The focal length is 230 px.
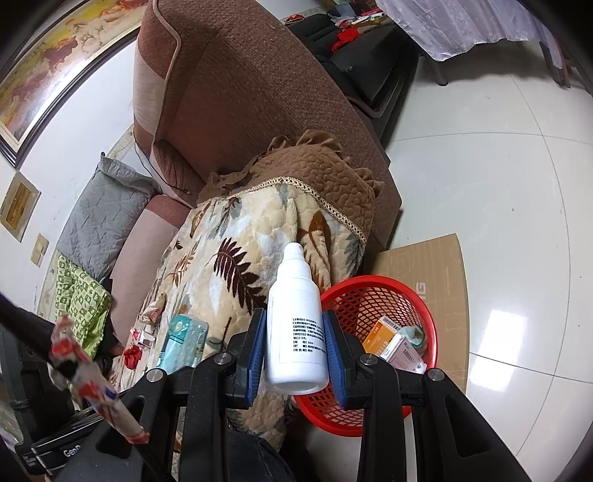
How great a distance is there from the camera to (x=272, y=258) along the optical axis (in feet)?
1.12

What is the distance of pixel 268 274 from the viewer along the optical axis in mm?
340

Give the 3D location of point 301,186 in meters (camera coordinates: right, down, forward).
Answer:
(0.014, -0.115, 0.360)

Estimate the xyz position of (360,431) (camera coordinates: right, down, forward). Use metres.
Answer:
(0.075, 0.196, 0.191)

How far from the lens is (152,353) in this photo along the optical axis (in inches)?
17.07

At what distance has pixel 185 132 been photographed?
64.5cm

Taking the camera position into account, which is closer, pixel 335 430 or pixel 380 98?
pixel 335 430

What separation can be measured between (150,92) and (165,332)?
61.5cm

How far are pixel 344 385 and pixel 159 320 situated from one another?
58.6cm

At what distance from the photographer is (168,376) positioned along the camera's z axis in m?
0.07

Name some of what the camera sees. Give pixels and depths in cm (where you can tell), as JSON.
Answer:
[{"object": "teal blister-type pack", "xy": [184, 343]}, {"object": "flat cardboard sheet", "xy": [426, 256], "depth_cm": 42.6}, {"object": "red band", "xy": [131, 356]}, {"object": "white plastic spray bottle", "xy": [295, 334], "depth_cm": 9.9}, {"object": "orange box", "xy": [382, 332], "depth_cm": 34.1}]

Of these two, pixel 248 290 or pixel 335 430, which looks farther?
pixel 248 290

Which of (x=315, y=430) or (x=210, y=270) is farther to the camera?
(x=315, y=430)

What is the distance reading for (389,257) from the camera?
494mm

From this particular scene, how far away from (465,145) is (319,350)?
0.95m

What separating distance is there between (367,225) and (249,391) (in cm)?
40.6

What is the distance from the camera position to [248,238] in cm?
35.7

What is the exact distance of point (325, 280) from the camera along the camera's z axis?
376 millimetres
